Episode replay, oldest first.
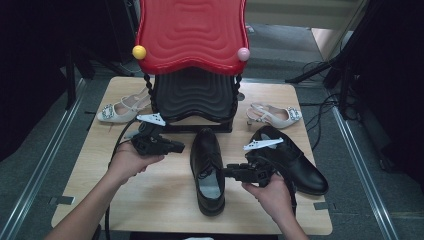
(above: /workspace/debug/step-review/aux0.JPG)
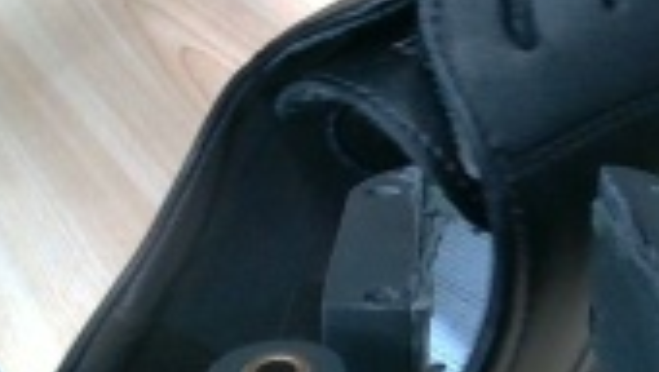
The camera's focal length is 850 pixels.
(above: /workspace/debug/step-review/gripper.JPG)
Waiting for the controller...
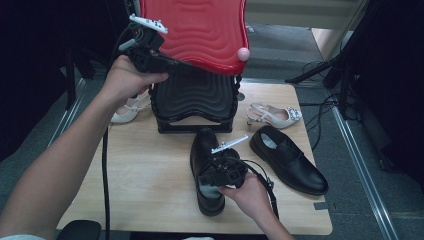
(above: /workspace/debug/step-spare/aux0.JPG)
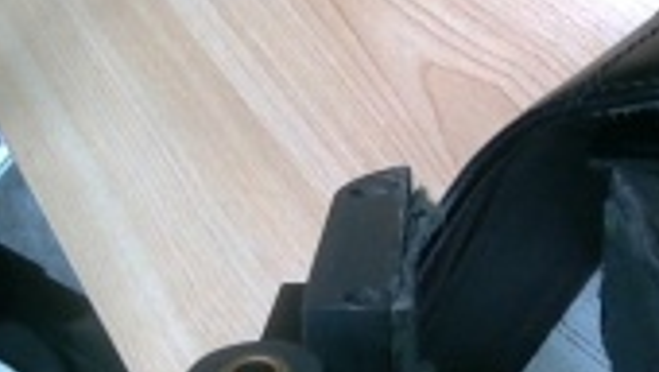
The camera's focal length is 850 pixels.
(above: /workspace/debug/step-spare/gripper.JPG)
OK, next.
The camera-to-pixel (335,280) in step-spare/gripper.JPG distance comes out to 80 mm.
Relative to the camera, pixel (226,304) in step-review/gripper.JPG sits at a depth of 173 mm.
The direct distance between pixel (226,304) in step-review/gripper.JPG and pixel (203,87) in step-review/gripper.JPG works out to 152 mm.
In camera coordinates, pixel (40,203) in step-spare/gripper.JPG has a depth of 303 mm.
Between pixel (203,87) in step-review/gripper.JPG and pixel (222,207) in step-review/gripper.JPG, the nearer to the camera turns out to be pixel (222,207) in step-review/gripper.JPG.
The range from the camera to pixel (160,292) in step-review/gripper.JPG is 169 mm.
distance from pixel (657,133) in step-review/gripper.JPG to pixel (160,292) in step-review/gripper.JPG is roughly 98 mm
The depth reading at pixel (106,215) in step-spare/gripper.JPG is 285 mm.
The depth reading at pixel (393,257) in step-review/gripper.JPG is 82 mm.
